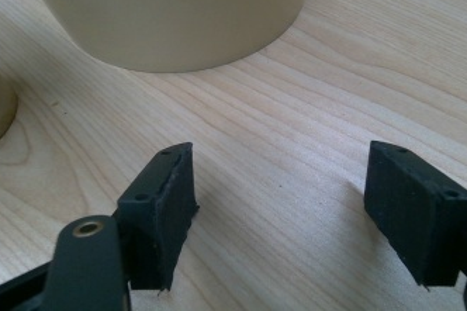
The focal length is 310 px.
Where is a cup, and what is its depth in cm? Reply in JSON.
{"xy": [154, 21], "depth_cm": 11.4}
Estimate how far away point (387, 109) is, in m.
0.126
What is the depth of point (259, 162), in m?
0.114
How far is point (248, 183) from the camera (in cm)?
11.0
